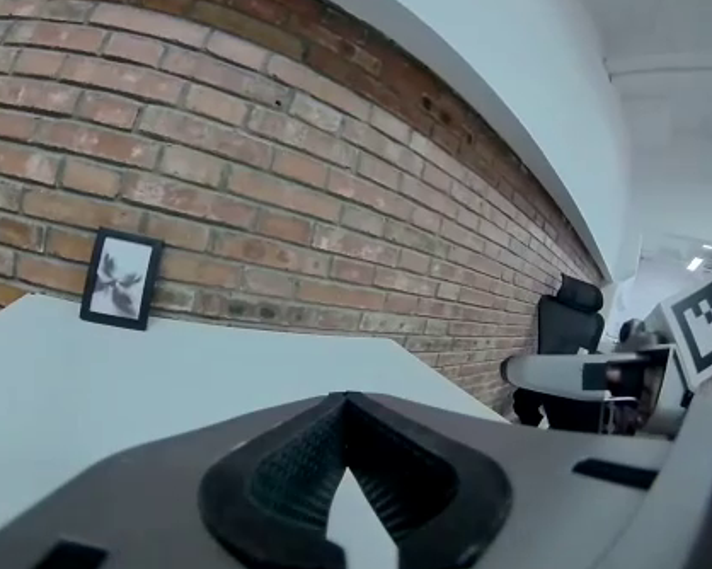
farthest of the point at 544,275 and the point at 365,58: the point at 544,275
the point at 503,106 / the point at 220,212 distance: 71.4 centimeters
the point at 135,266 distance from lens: 32.8 centimeters
